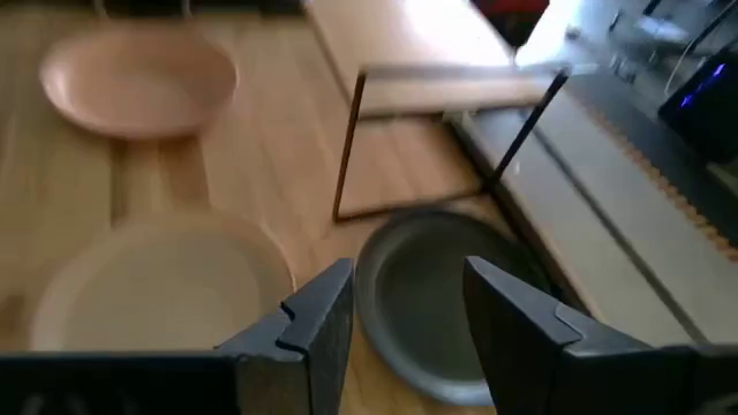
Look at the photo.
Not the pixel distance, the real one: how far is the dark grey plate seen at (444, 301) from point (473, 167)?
Around 20.2 cm.
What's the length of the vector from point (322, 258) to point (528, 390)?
Around 31.0 cm.
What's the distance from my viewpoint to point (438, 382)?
Around 31.7 cm.
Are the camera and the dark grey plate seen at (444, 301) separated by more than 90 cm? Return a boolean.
False
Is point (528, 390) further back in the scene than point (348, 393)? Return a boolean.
False
